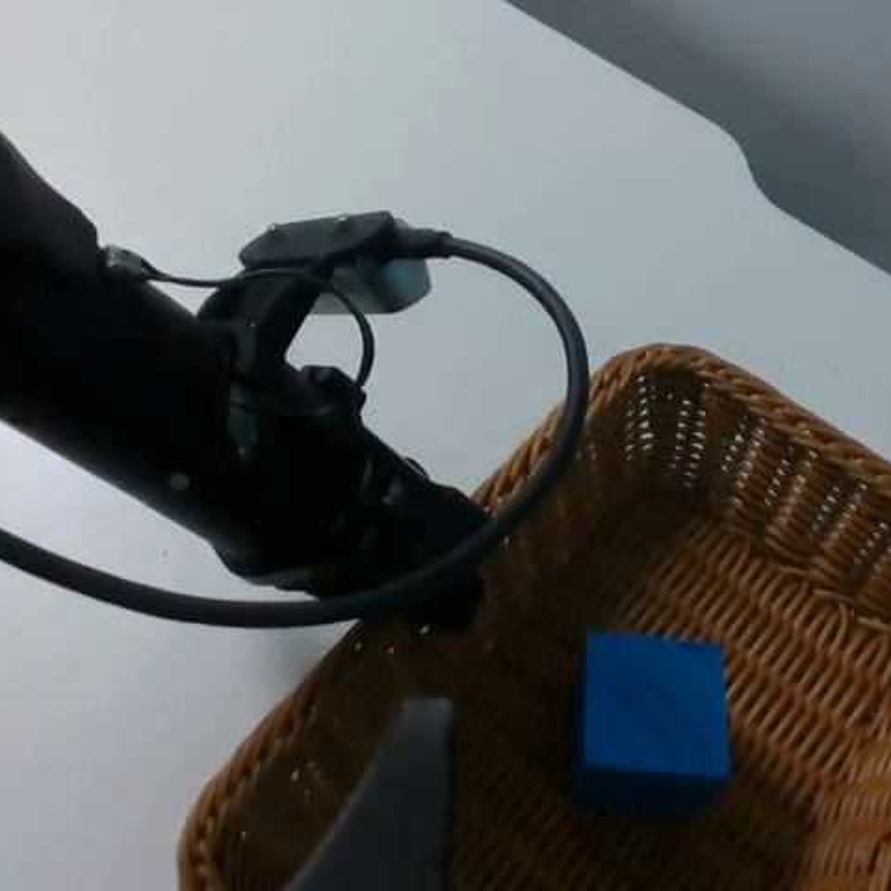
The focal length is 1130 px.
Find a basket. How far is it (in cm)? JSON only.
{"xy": [711, 515], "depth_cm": 49.0}
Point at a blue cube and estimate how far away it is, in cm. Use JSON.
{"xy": [650, 700], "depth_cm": 38.8}
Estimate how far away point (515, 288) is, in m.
0.57
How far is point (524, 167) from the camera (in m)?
0.61
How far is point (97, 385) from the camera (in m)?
0.29
